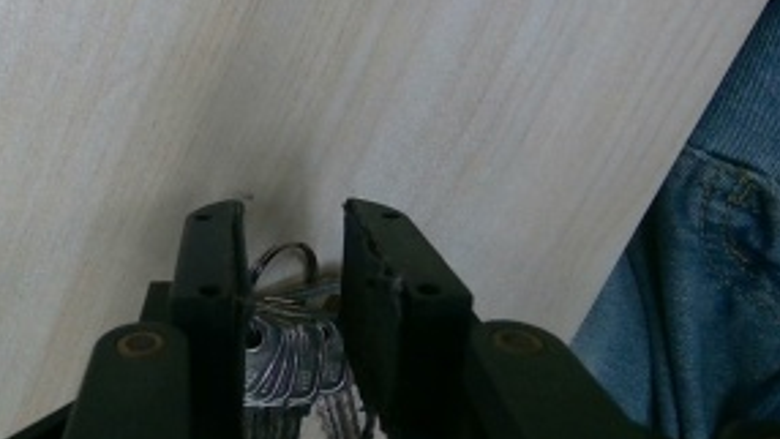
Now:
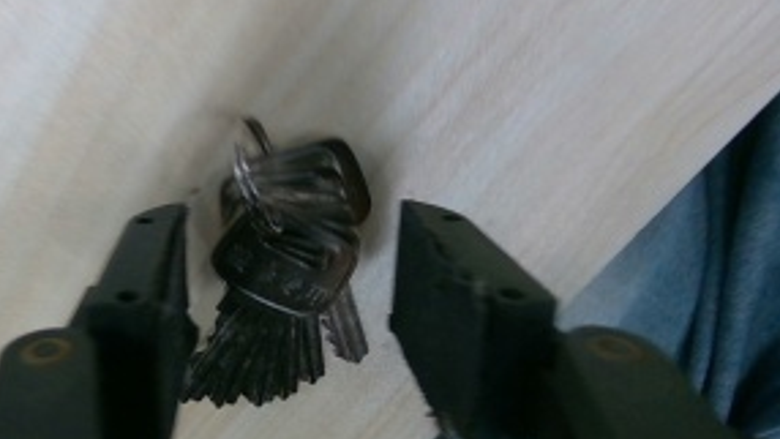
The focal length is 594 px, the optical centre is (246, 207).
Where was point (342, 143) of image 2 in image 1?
moved
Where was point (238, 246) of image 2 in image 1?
moved
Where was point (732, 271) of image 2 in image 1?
[672, 334]
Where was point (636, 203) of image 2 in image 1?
[562, 313]
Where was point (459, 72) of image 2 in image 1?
hidden
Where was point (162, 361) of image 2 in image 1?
on the gripper
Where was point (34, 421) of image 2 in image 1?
on the gripper
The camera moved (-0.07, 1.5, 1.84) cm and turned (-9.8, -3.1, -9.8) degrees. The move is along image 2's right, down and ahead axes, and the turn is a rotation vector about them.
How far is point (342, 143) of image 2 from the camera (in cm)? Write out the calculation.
Same point in image 1: it moved, so can't triangulate
Depth by eye ~ 10.9 cm
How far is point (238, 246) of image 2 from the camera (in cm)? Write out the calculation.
Same point in image 1: it moved, so can't triangulate
Depth by eye ~ 9.5 cm
